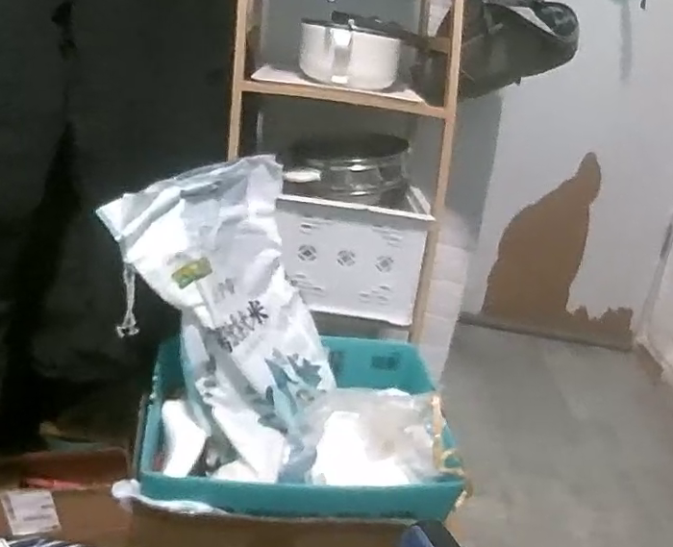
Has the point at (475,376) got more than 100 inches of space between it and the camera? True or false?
false
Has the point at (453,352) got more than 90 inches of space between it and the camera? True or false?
false
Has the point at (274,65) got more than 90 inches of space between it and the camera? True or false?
false
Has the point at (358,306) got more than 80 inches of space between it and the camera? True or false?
false
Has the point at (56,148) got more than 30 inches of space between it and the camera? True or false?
false
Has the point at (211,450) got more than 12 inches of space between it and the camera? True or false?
true
